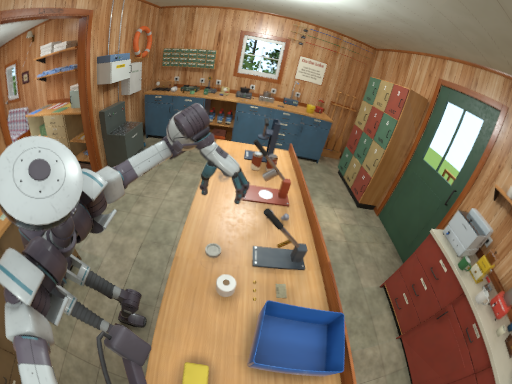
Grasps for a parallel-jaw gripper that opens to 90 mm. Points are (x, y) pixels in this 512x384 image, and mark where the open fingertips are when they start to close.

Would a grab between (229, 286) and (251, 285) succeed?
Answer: No

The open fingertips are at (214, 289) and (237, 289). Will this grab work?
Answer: Yes

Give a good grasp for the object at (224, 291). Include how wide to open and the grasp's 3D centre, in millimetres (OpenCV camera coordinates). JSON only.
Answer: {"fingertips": [[213, 285], [237, 288]], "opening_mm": 86, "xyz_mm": [-106, 331, 668]}

